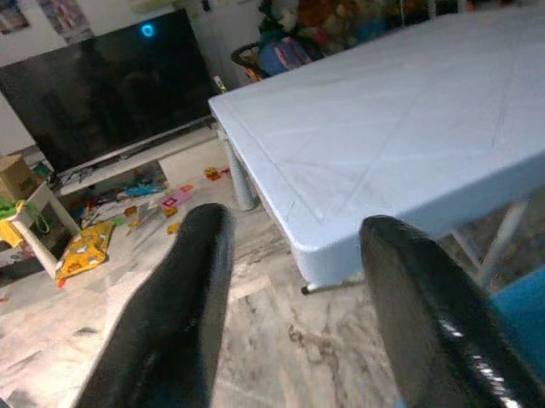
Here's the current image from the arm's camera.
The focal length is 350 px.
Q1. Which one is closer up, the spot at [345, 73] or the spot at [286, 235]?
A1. The spot at [286, 235]

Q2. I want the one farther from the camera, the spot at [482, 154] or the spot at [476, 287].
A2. The spot at [482, 154]

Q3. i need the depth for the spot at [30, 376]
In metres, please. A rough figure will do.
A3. Roughly 1.24 metres

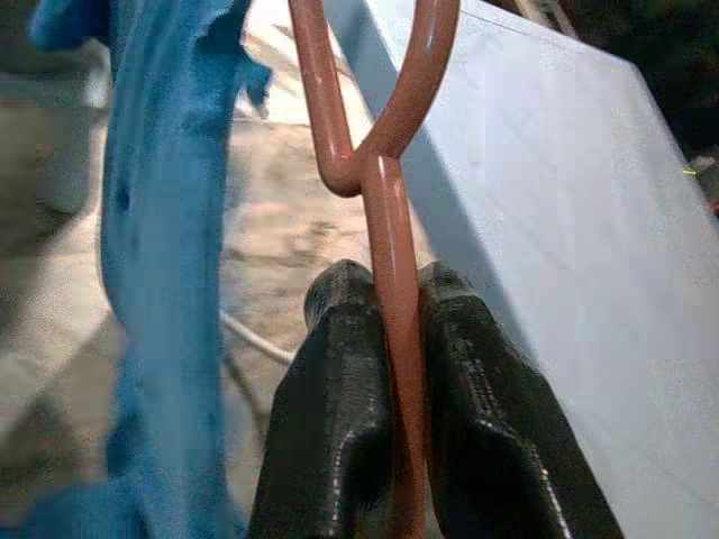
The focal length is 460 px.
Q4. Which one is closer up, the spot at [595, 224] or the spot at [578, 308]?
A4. The spot at [578, 308]

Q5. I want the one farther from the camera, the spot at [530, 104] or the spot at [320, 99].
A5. The spot at [530, 104]

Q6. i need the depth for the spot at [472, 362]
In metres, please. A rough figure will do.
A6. Roughly 0.06 metres

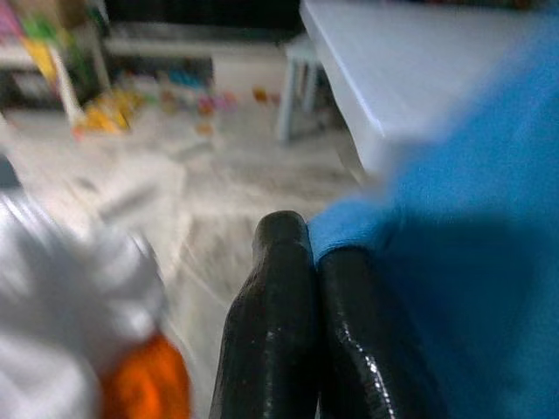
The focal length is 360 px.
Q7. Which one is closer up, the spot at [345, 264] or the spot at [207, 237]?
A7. The spot at [345, 264]

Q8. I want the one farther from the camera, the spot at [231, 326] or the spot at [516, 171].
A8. The spot at [516, 171]

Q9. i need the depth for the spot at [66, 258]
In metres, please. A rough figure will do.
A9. Roughly 0.26 metres

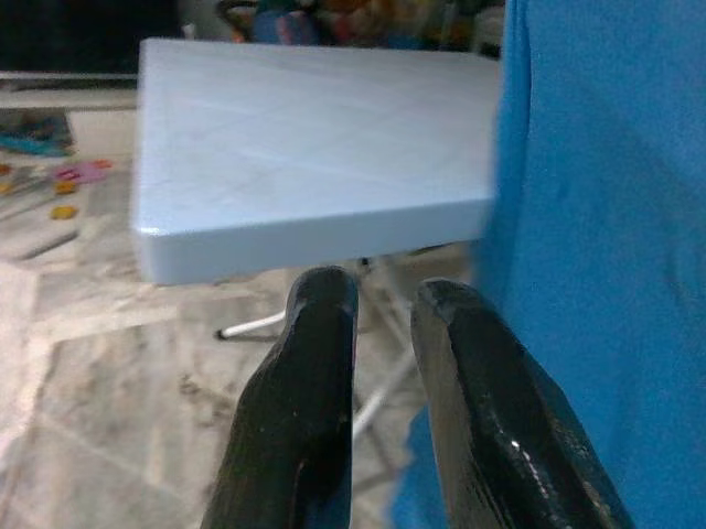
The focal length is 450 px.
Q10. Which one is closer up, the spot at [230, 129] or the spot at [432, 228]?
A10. The spot at [432, 228]

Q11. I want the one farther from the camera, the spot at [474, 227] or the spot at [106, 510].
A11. The spot at [106, 510]

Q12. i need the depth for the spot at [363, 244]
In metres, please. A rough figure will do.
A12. Roughly 0.36 metres

